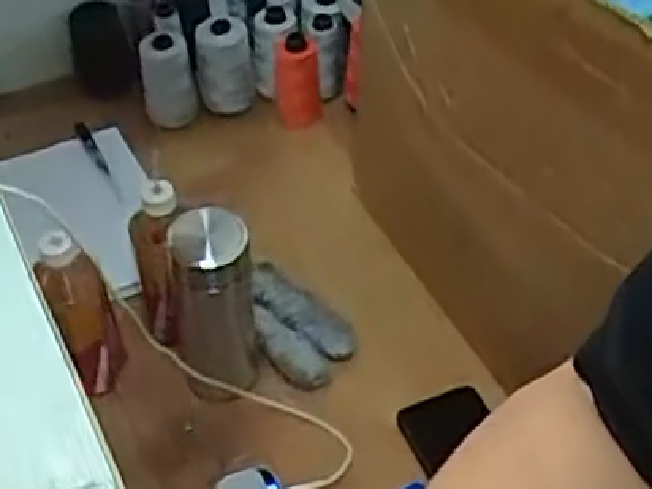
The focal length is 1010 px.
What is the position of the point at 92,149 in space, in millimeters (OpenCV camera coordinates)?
(-273, -111, 1184)

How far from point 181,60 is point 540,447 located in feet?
2.970

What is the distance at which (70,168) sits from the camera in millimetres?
1164

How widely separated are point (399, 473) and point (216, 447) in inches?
6.79

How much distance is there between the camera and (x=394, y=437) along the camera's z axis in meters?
0.963

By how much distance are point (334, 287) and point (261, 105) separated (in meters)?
0.273

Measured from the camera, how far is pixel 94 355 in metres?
0.953

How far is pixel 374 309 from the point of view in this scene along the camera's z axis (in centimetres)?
106.3

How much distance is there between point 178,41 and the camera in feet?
3.786

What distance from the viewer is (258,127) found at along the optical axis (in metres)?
1.197

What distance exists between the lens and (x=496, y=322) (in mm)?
797

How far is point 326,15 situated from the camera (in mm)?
1157

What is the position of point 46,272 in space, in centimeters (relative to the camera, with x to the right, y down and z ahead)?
(-24.4, 2.5, 88.7)

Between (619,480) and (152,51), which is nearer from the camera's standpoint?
(619,480)

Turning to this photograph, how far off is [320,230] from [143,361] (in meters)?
0.240

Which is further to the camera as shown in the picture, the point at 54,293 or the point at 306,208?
the point at 306,208

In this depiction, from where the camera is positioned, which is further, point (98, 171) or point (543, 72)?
point (98, 171)

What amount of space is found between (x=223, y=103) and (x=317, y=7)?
0.513ft

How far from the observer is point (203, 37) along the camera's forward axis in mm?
1104

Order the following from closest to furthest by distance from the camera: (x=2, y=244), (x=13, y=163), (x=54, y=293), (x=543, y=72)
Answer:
(x=2, y=244) → (x=543, y=72) → (x=54, y=293) → (x=13, y=163)

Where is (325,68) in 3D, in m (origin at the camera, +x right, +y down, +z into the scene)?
(-0.001, -0.201, 1.159)

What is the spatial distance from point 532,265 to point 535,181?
6.6 cm

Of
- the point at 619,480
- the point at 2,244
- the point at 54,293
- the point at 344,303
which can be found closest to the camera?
the point at 619,480
